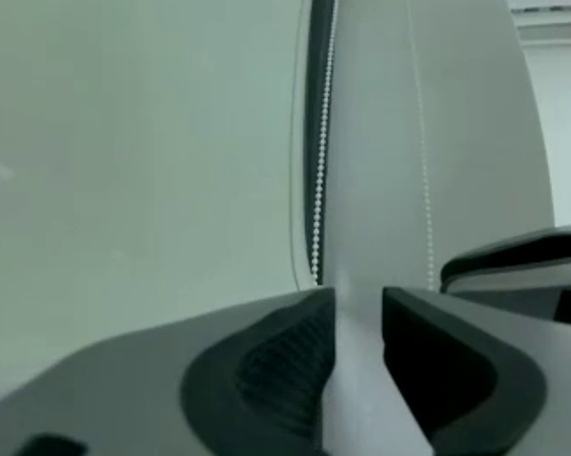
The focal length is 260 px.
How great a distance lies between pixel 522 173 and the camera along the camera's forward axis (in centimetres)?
17.4

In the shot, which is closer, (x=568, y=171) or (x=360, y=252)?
(x=360, y=252)

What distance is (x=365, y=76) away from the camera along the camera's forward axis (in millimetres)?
263

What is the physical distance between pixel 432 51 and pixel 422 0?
0.088 m

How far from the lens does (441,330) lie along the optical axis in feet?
0.235

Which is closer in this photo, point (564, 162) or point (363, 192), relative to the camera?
point (363, 192)

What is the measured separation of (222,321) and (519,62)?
325mm

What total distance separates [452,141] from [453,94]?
5.4 centimetres

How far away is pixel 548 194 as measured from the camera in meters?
0.161

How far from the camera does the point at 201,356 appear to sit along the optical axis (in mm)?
71

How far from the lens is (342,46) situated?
28.0 centimetres

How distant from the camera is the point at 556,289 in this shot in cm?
7.4

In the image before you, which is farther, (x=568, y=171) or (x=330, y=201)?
(x=568, y=171)

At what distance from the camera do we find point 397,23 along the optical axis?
0.784 feet

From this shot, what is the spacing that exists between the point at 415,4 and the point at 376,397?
18.11 inches

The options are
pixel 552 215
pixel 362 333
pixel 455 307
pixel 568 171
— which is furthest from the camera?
pixel 568 171

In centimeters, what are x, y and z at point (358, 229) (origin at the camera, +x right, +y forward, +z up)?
(7.3, 26.6, -0.3)

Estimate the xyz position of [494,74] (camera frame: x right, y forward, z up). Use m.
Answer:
(0.207, 0.181, 0.148)

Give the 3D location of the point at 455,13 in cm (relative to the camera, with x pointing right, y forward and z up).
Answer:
(18.8, 19.7, 24.6)

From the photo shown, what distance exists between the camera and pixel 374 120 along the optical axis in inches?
10.12

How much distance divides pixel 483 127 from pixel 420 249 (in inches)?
5.33

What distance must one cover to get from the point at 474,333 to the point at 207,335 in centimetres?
7.7

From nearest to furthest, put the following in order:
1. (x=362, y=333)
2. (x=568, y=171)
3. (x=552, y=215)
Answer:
(x=552, y=215) → (x=362, y=333) → (x=568, y=171)
